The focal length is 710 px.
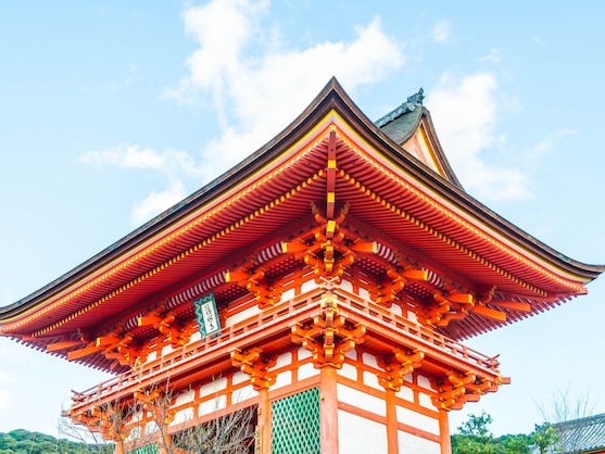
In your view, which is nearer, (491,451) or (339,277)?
(339,277)

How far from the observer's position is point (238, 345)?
13.5m

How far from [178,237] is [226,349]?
2.47 m

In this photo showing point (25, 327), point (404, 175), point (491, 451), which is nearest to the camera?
point (404, 175)

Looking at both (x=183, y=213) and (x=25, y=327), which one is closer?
(x=183, y=213)

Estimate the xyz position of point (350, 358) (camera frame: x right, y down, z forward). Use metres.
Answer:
(0.90, 2.47, 13.35)

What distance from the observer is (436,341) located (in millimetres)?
15840

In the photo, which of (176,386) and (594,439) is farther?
(594,439)

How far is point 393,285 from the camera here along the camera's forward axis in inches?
582

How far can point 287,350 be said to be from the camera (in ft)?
44.9

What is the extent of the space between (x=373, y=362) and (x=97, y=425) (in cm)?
706

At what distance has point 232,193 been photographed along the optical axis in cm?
1308

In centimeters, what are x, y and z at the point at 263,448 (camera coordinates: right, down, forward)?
(-73, 413, 1327)

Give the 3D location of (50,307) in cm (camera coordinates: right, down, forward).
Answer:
(-608, 195, 1710)

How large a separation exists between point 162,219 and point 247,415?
433 cm

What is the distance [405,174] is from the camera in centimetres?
1260

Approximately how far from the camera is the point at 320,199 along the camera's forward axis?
1324cm

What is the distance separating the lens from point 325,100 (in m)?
11.3

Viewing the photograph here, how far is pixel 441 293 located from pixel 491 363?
5.93 ft

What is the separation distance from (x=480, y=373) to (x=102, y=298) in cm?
878

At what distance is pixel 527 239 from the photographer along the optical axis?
1477 centimetres

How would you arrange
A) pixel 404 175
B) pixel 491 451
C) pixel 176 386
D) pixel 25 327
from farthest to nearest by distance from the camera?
pixel 491 451
pixel 25 327
pixel 176 386
pixel 404 175

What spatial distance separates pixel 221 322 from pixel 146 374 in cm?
205
